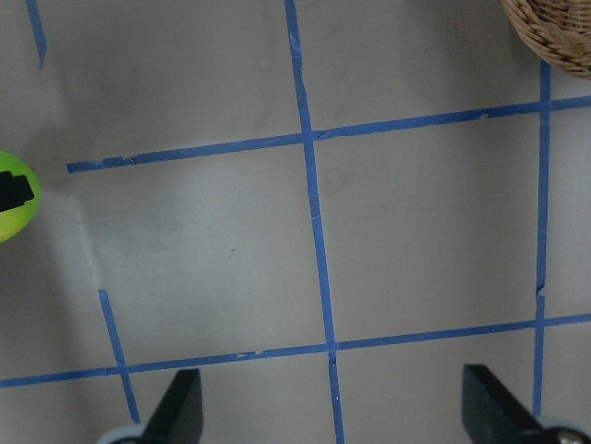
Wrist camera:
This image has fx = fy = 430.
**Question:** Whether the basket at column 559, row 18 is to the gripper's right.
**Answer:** Yep

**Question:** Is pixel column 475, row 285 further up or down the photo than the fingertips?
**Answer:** Up

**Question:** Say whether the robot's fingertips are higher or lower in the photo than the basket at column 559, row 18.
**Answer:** Lower

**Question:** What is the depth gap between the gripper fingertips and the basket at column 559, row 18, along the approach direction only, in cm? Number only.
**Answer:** 25.4

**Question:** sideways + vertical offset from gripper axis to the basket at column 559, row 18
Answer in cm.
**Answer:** 22.6 to the right / 21.7 up

